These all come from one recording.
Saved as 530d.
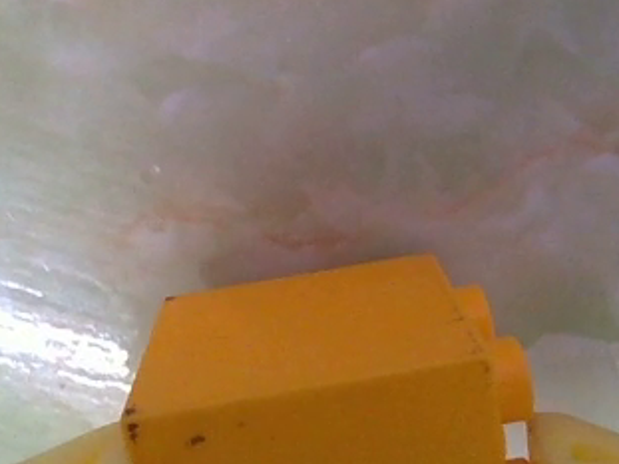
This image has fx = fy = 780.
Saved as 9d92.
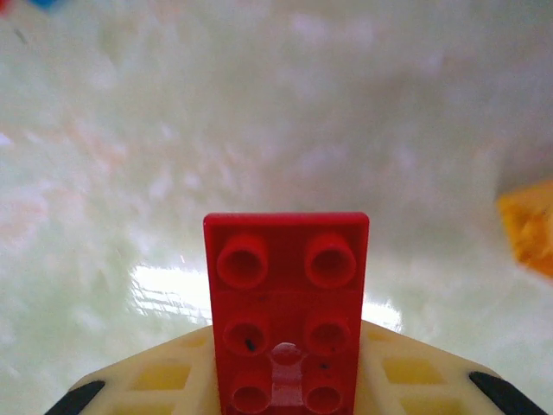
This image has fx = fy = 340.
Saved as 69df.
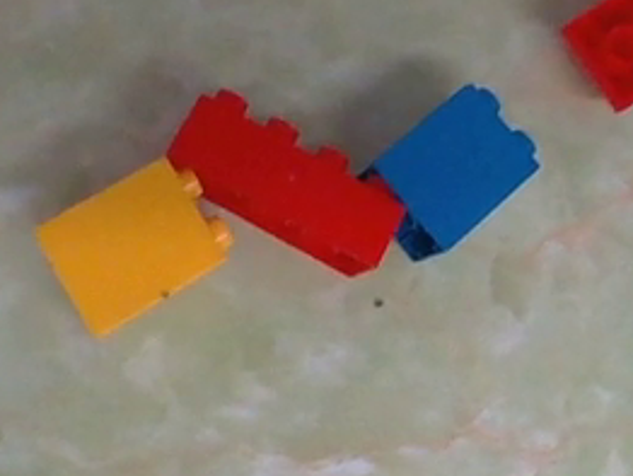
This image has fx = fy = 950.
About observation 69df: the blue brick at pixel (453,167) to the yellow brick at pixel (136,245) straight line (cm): 9
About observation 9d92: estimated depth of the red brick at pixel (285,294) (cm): 7
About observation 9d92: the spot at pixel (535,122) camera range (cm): 14
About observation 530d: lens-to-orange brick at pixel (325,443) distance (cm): 8
